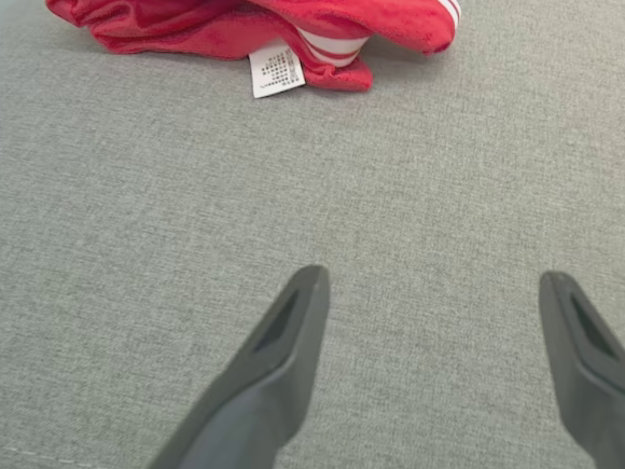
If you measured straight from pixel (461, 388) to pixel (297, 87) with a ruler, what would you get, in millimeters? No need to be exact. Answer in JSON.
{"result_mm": 169}
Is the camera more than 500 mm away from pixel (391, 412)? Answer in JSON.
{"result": false}
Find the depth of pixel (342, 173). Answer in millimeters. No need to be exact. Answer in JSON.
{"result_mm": 239}
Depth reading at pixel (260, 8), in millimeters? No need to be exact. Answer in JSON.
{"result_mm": 272}
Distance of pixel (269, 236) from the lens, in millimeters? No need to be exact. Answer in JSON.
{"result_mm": 221}
